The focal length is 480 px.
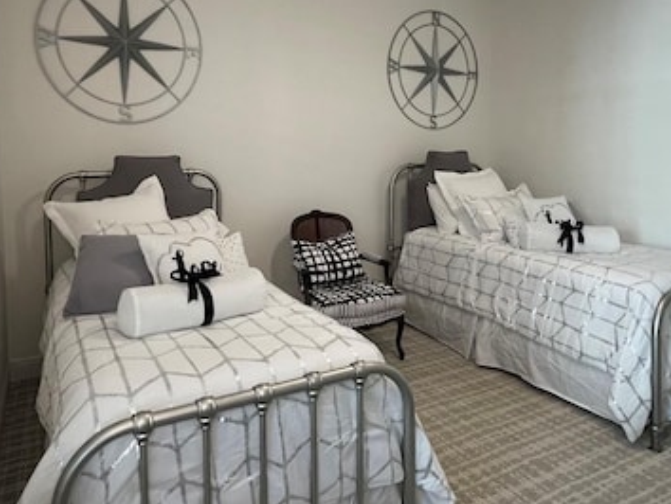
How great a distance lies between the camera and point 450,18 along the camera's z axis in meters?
3.95

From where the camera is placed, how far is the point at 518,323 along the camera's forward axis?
2.90 m

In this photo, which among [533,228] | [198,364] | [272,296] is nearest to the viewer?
[198,364]

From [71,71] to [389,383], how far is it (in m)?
2.41

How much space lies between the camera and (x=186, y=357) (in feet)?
4.82

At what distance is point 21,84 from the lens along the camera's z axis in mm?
2439

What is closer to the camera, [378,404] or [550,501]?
[378,404]

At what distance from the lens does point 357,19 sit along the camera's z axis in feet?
11.4

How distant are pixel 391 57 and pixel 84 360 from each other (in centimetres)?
316

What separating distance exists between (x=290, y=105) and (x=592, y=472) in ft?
8.51

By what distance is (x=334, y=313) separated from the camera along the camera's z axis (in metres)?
2.83

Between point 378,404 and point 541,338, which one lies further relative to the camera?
point 541,338

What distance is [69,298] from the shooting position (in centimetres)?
186

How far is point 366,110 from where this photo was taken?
3.66 meters

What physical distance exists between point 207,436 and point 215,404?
8 cm

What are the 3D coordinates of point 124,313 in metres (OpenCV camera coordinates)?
(-0.71, 0.19, 1.60)

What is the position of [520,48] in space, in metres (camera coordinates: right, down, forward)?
(1.55, -1.75, 4.00)

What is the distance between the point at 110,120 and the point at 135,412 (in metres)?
2.07

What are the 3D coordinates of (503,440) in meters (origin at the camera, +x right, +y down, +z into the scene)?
(0.75, 0.83, 2.47)

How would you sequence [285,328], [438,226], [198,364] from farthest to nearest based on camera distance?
[438,226] → [285,328] → [198,364]

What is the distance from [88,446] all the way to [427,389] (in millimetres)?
2057

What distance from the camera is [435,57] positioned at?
3935mm

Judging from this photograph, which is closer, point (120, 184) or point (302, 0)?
point (120, 184)
